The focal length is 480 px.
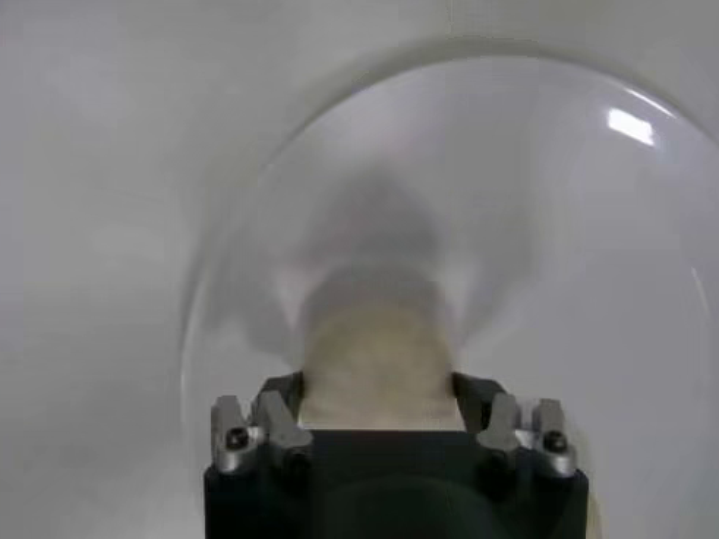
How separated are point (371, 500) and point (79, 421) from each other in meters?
0.180

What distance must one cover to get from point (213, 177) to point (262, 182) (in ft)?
0.123

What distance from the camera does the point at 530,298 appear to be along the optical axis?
25.8cm

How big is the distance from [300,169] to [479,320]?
4.78 inches

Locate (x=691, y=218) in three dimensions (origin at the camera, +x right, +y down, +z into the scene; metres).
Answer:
(0.178, -0.027, 0.256)

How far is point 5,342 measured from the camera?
23.5cm

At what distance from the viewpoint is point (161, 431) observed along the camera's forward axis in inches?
9.55

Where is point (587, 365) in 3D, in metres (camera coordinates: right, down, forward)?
(0.125, 0.052, 0.262)

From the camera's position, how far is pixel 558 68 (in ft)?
0.760

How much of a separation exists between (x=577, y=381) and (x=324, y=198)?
169 mm

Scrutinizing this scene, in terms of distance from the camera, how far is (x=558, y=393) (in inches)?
10.26

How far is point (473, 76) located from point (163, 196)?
16.5cm

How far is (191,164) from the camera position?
0.801ft

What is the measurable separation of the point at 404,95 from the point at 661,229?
0.158 meters

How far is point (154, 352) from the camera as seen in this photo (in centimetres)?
24.2

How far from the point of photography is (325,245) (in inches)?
9.48

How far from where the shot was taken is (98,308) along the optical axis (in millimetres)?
240

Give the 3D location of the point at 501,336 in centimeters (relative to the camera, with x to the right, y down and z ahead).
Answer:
(7.6, 3.6, 25.7)
